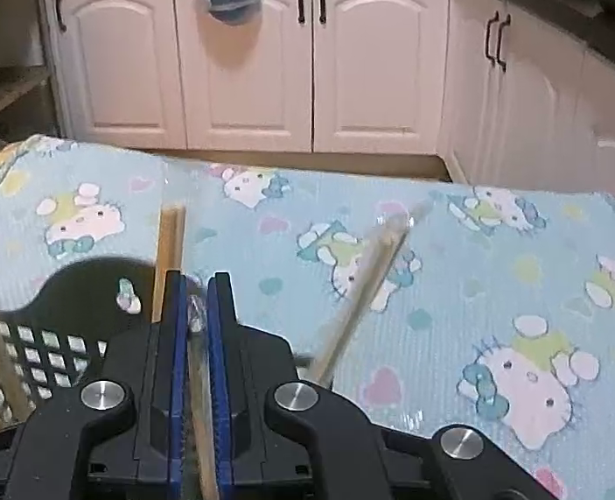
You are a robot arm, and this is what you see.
Q1. hey which is further back, the spot at (152, 376) or the holder at (44, 353)
A1. holder at (44, 353)

Q2. hey which is further back, the spot at (426, 348) or the spot at (28, 71)
A2. spot at (28, 71)

Q3. hey which is further back, the spot at (87, 444) or the spot at (235, 16)
A3. spot at (235, 16)

